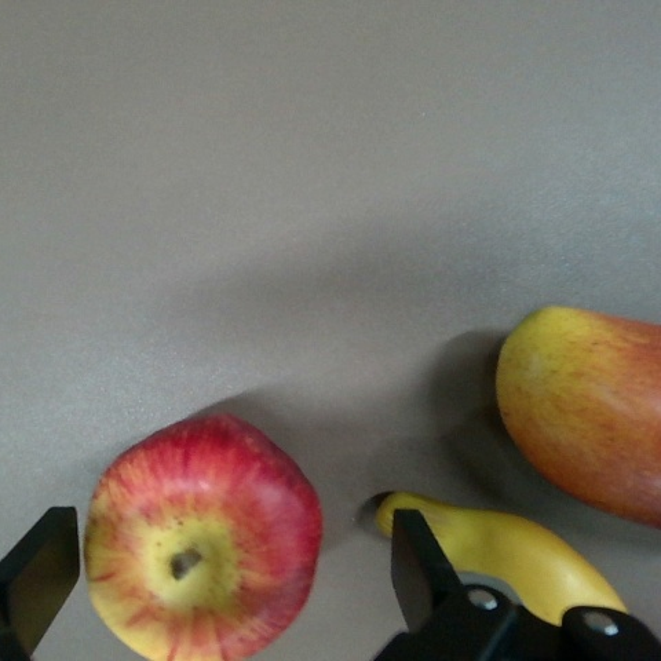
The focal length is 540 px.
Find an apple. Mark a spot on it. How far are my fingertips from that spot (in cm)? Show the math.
Where the fingertips would meet: pixel (235, 538), depth: about 16.4 cm
Apple: pixel (204, 530), depth: about 14.1 cm
Ahead = object depth - fingertip depth = 14.1 - 16.4 = -2.3 cm
Right of the fingertips: about -0.7 cm
Down from the fingertips: about -1.1 cm
Distance = sqrt(ahead^2 + right^2 + down^2) = sqrt((-2.3)^2 + (-0.7)^2 + (-1.1)^2) = 2.6 cm
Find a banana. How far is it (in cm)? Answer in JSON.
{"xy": [507, 547], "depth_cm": 17.7}
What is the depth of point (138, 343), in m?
0.21
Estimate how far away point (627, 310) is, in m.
0.20
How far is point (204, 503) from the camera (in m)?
0.14
